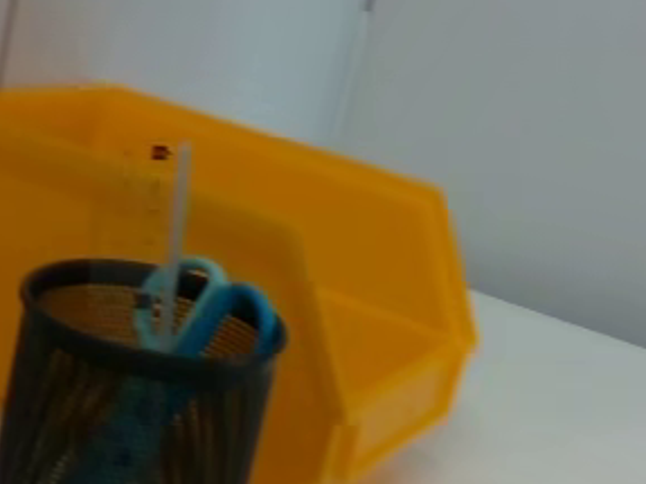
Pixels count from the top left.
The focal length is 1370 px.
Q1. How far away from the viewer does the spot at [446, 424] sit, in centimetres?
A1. 67.4

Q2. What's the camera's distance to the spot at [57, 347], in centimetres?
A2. 37.9

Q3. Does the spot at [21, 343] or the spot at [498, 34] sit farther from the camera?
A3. spot at [498, 34]

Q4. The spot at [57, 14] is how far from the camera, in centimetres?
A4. 62.5

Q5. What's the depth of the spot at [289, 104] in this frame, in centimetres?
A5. 90.1

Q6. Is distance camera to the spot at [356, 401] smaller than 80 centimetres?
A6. Yes.

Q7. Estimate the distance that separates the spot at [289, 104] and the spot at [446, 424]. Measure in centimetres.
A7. 30.1

